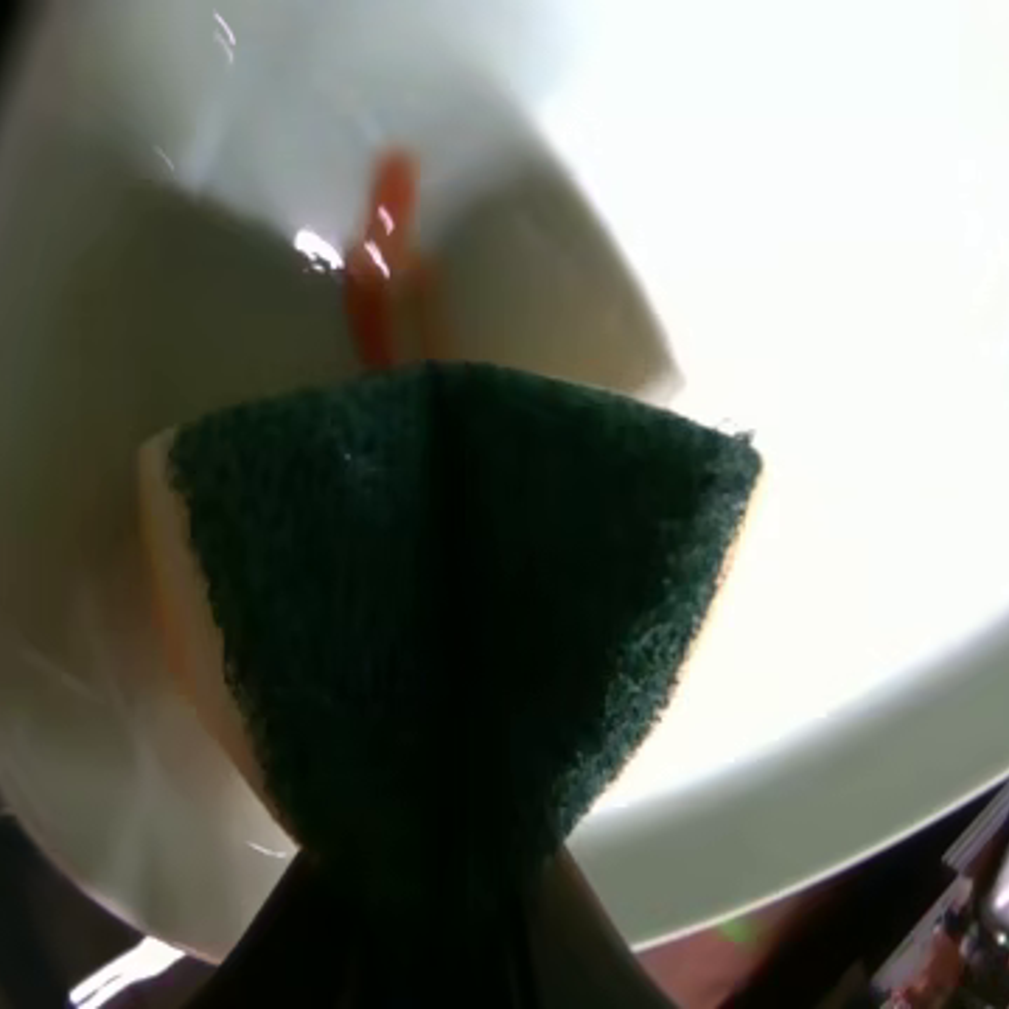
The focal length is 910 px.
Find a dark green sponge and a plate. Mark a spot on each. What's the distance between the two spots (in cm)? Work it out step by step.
Dark green sponge: at (466, 519), depth ≈ 7.1 cm
Plate: at (903, 228), depth ≈ 10.8 cm
Offset across the image ≈ 6.4 cm
Depth offset = 10.8 − 7.1 = 3.7 cm
Straight-line distance = √(offset across the image² + depth offset²) = √(6.4² + 3.7²) = 7.4 cm
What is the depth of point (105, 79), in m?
0.07
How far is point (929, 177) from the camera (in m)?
0.10
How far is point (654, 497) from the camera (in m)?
0.07
